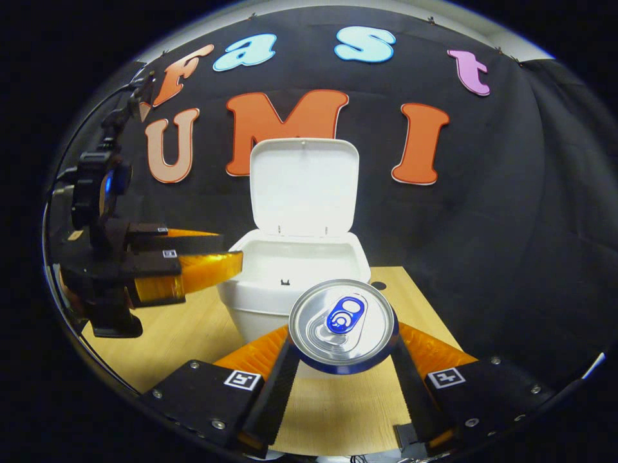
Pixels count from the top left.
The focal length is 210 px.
Query: What distance is point 367,375 from the camera at?
Result: About 0.306 m.
Query: Give the depth of the white desktop bin located at 295,270 relative to the camera.
Result: About 0.428 m.
Query: Say how far the blue pop can located at 343,325 is from the white desktop bin located at 295,270.
Result: About 0.324 m.
